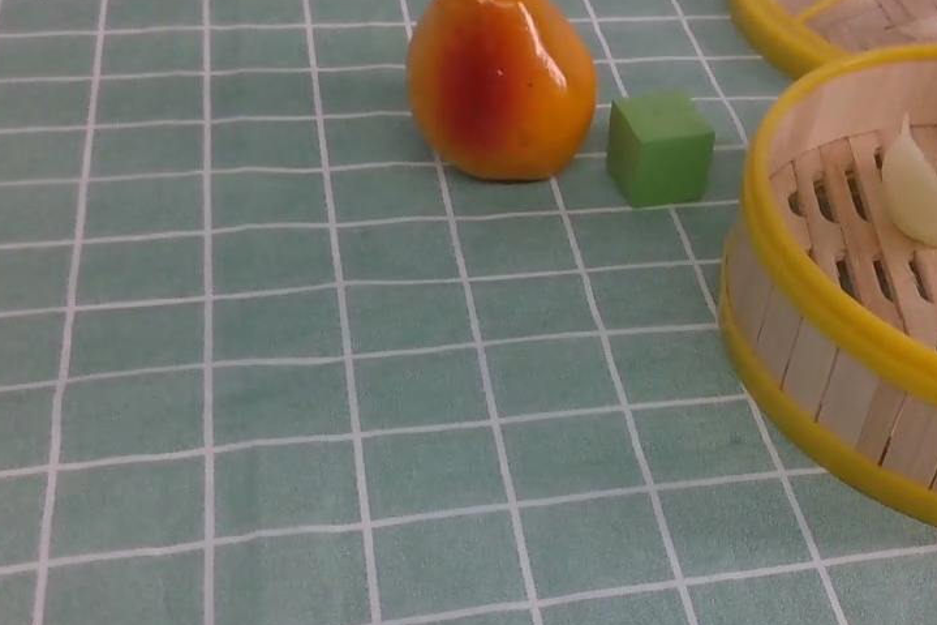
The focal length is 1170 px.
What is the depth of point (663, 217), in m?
0.506
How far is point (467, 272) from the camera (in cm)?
46.9
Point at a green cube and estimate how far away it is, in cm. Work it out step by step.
Position in the image: (660, 145)
Endpoints: (661, 93), (661, 204)
Size in pixels = 204 − 93 = 111 px
Actual size ≈ 4.8 cm
Depth = focal length × actual size / size in pixels = 1170 × 4.8 / 111 = 50.6 cm
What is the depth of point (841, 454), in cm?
40.5
